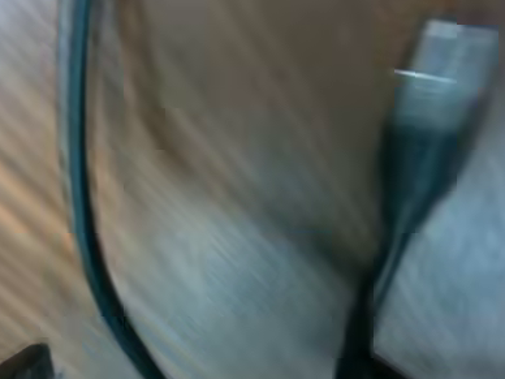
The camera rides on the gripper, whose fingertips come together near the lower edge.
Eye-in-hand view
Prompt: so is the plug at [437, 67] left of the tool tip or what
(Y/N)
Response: N

